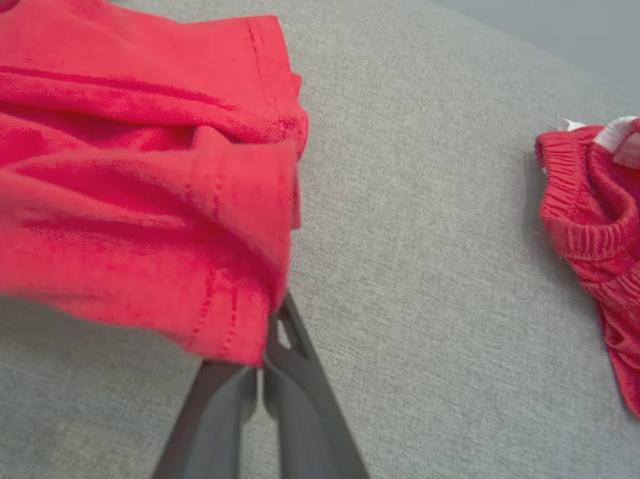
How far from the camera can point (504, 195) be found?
0.258 m

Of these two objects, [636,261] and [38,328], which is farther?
[636,261]

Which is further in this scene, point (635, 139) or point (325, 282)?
point (635, 139)

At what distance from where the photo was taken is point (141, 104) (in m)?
0.170

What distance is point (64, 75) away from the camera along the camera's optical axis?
0.160m

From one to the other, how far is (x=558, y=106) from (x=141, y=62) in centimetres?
28.8

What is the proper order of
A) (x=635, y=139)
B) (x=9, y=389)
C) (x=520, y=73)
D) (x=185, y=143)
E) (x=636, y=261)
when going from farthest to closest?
(x=520, y=73) → (x=635, y=139) → (x=636, y=261) → (x=185, y=143) → (x=9, y=389)

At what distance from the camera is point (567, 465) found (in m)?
0.190

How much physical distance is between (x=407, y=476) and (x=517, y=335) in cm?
8.6

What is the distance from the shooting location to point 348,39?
0.293 m

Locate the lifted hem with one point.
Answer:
(231, 303)

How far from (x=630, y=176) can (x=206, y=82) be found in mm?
223

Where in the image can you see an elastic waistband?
(607,210)

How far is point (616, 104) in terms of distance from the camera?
0.362m

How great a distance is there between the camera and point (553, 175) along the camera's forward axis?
0.245 metres

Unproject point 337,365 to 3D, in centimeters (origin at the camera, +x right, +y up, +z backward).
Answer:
(0.7, -5.1, -17.5)

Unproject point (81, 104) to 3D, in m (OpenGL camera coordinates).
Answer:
(-0.097, 0.056, -0.162)

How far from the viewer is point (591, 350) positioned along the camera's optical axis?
22.3 cm

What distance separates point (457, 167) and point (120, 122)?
18.2 centimetres
